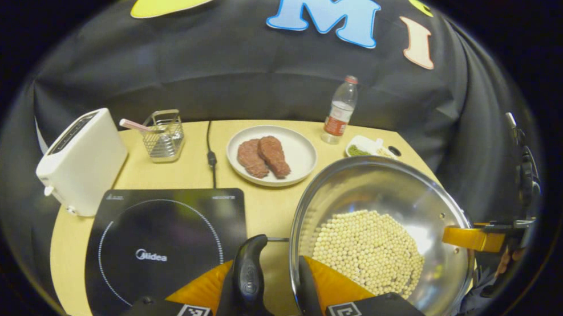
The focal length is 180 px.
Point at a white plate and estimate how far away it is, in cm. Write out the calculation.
Pixel: (300, 152)
Endpoints: (227, 156), (316, 156)
Size in the image = 316 - 227 = 89 px
Real size ≈ 21.3 cm
Depth = focal length · real size / size in the image = 180 · 21.3 / 89 = 43.1 cm
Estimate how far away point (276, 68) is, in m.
0.428
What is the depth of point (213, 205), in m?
0.274
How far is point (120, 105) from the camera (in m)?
0.398
